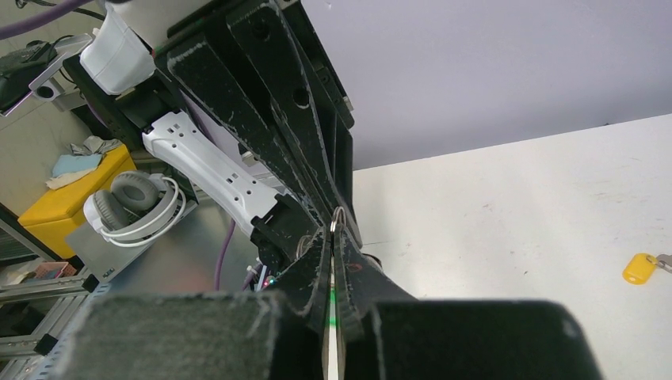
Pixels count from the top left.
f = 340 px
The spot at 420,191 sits 24.5 inches from the camera.
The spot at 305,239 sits 17.8 inches from the camera.
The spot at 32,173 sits 83.6 inches from the camera.
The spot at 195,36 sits 5.6 inches from the camera.
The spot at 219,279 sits 23.5 inches from the camera.
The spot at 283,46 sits 5.8 inches from the camera.
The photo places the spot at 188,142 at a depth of 18.1 inches.
